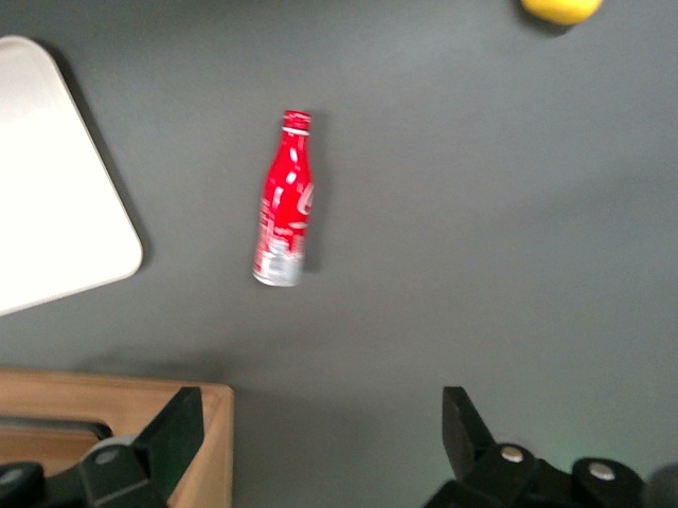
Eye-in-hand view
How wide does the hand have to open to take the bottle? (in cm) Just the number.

5.0

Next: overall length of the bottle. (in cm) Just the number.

19.0

